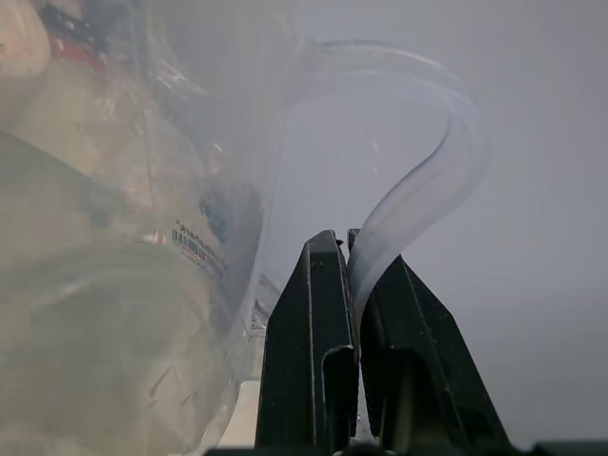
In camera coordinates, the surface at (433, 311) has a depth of 2.6 inches.
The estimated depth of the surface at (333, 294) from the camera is 2.7 inches.
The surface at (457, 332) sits 2.5 inches from the camera.
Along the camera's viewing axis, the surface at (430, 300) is 2.7 inches out.
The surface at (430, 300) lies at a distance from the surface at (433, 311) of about 0.1 inches.
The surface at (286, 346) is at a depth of 2.4 inches.
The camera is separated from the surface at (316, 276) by 2.8 inches.
